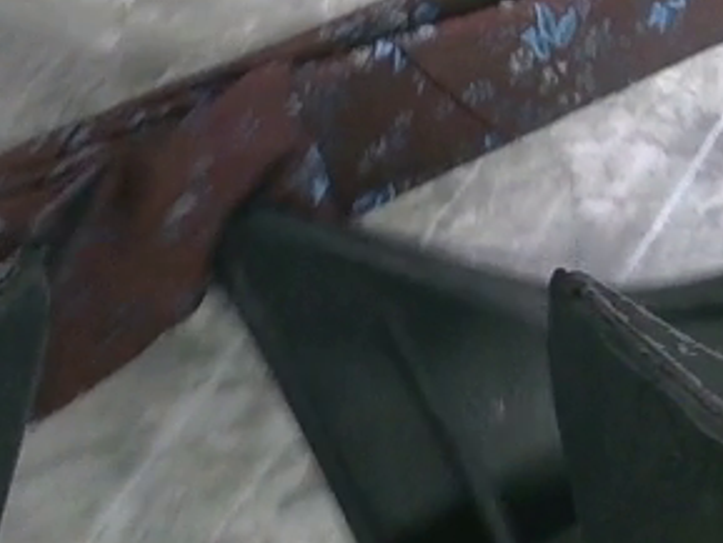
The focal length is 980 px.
Please report the distance between the lens and pixel (501,43). I need it in cm.
Approximately 20.5cm.
Please report the distance between the lens and pixel (258,384). I need it in cm.
Approximately 21.8cm.
Please report the distance between the lens and pixel (361,364). I need it in cm.
Approximately 17.9cm.
Please report the distance between the lens and pixel (171,88). I need it in cm.
Approximately 17.7cm.
Please report the distance between the lens and pixel (143,28). I need it in cm.
Approximately 17.1cm.
